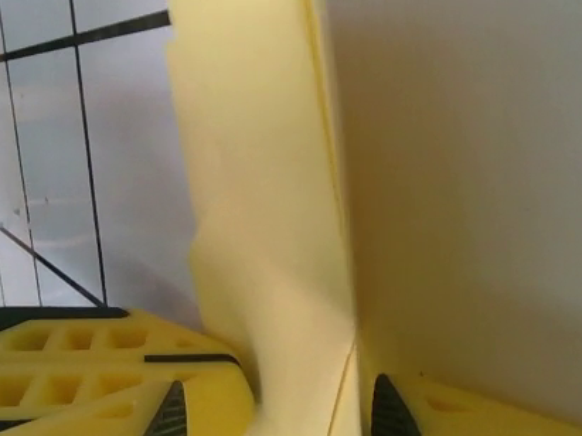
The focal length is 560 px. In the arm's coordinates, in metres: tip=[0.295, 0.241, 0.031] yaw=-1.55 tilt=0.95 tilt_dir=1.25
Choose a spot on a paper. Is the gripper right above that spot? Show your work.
Paper: at (255, 167)
Spot straight below the gripper: (365, 371)
Offset right in the picture ≈ -0.029 m
Offset up in the picture ≈ 0.036 m
Picture right, in the arm's axes = (cos(yaw), sin(yaw)) = (cos(-1.55), sin(-1.55)) = (0.021, -1.000)
Picture up, in the arm's axes = (-sin(yaw), cos(yaw)) = (1.000, 0.021)
Move = offset right · picture right + offset up · picture up = -0.029 · (0.021, -1.000) + 0.036 · (1.000, 0.021) = (0.035, 0.030) m
Target = tip + move = (0.295, 0.241) + (0.035, 0.030) = (0.330, 0.271) m
Length of the move = √(0.035² + 0.030²) = 0.046 m
Lined up (within 0.02 m)? 0.046 ≥ 0.02, so no
